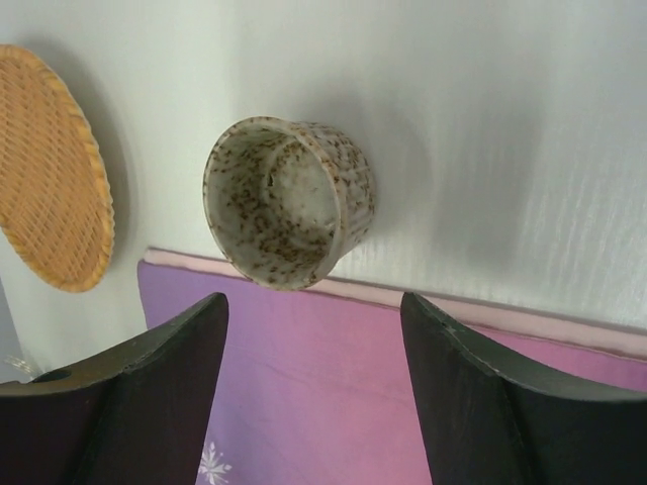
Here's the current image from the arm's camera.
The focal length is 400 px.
Is the speckled cup to the right of the woven disc or to the left of it, in the image?
Answer: Right.
Is the speckled cup narrow enough to go between the gripper's fingers at their full opening of 10 cm? Reply YES or NO.
Answer: YES.
Which is it for the speckled cup to reach the woven disc: farther from the camera, or closer to it?
Answer: Farther.
